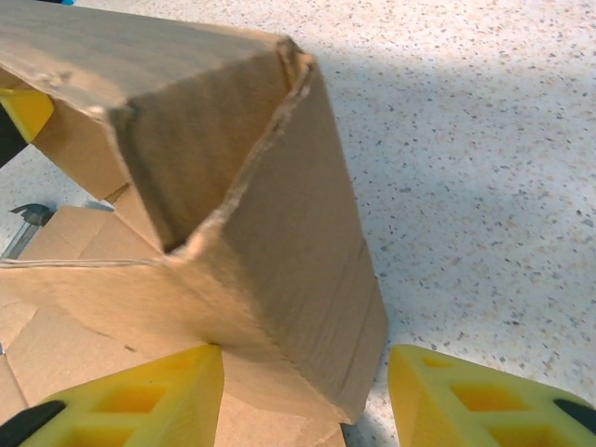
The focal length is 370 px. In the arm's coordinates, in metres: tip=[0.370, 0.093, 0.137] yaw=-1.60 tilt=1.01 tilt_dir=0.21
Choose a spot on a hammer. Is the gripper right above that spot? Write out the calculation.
Hammer: at (35, 214)
Spot straight below the gripper: (385, 396)
Gap right in the picture ≈ -0.338 m
Gap up in the picture ≈ 0.180 m
Picture right, in the arm's axes = (cos(yaw), sin(yaw)) = (cos(-1.60), sin(-1.60)) = (-0.029, -1.000)
Picture up, in the arm's axes = (-sin(yaw), cos(yaw)) = (1.000, -0.029)
Move = gap right × picture right + gap up × picture up = -0.338 × (-0.029, -1.000) + 0.180 × (1.000, -0.029) = (0.190, 0.333) m
Goal = tip + move = (0.370, 0.093) + (0.190, 0.333) = (0.560, 0.426) m
Distance to move = √(0.190² + 0.333²) = 0.383 m
Lined up (within 0.02 m)? 0.383 ≥ 0.02, so no
